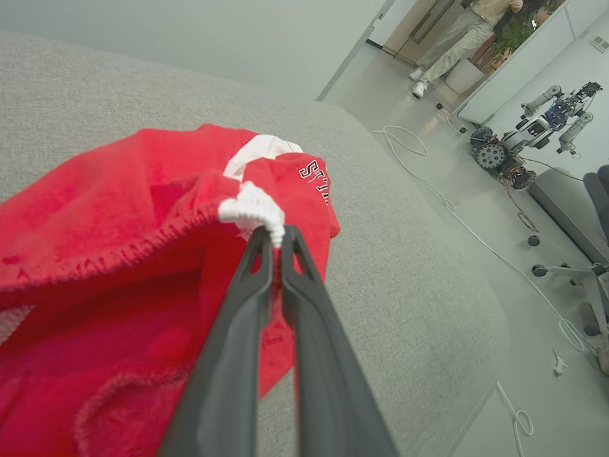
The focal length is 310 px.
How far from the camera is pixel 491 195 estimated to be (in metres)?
2.22

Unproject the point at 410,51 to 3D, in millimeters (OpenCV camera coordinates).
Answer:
(1075, -1802, 3214)

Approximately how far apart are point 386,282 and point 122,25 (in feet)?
1.86

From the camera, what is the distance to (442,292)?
0.38m

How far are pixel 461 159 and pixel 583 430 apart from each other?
5.697 ft

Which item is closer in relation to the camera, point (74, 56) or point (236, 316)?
point (236, 316)

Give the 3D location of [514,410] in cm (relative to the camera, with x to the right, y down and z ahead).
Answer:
(59.4, 51.8, 94.3)

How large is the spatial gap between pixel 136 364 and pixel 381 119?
2.08 m

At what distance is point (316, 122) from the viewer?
455 mm

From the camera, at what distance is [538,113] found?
2403 mm

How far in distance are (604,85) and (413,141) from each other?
160.4 centimetres

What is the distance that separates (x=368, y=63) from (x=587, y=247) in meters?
2.13

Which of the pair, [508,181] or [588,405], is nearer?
[588,405]

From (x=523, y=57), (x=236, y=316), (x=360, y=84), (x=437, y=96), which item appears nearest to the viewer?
(x=236, y=316)

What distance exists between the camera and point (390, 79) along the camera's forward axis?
2.70m

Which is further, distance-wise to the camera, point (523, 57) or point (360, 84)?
point (523, 57)

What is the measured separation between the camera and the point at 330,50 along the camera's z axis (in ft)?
2.33

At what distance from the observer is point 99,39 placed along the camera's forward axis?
0.46 meters

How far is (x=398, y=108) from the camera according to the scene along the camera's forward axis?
2347 millimetres

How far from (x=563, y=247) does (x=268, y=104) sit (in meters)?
2.67

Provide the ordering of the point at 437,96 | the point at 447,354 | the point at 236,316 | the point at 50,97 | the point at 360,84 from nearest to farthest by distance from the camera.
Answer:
the point at 236,316, the point at 50,97, the point at 447,354, the point at 360,84, the point at 437,96

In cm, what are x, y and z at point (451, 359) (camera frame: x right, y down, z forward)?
(14.4, 13.0, 32.7)

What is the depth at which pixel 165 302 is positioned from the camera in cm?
15.4
